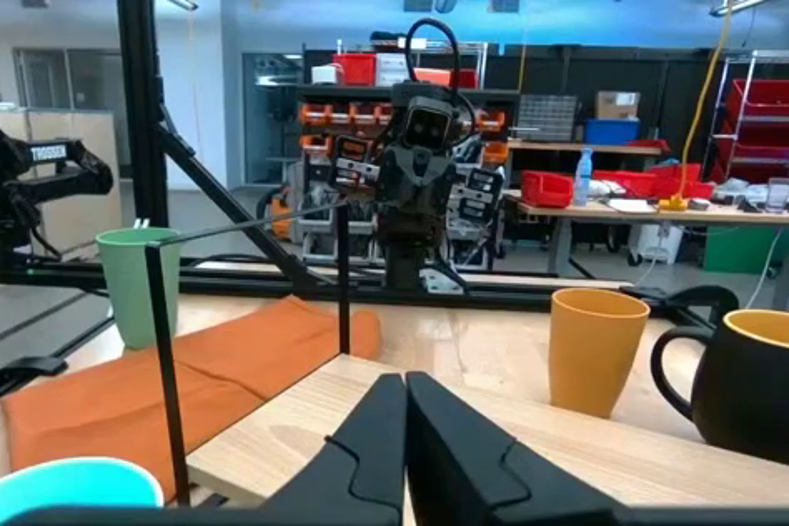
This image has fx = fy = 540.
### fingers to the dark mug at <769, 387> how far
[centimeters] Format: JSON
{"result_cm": 38.8}

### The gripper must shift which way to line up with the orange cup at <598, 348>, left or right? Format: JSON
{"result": "right"}

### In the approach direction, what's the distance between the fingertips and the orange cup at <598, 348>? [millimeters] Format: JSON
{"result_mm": 306}

